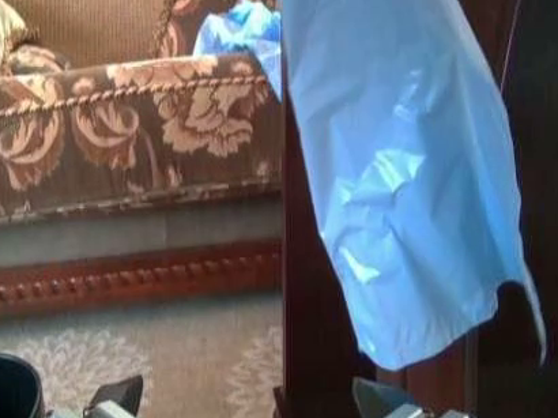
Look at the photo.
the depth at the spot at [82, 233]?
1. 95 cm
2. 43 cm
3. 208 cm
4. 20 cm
1
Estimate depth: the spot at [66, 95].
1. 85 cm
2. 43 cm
1
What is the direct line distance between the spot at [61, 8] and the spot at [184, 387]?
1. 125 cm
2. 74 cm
1
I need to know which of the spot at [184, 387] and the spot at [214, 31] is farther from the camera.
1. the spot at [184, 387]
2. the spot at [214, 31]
2
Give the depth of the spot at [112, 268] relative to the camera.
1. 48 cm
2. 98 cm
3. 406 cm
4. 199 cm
2
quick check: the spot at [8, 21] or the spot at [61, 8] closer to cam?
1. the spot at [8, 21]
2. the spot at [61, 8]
1
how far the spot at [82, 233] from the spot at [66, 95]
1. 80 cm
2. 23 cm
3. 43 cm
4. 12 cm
2
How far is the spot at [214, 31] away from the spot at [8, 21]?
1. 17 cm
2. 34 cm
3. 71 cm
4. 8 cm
3
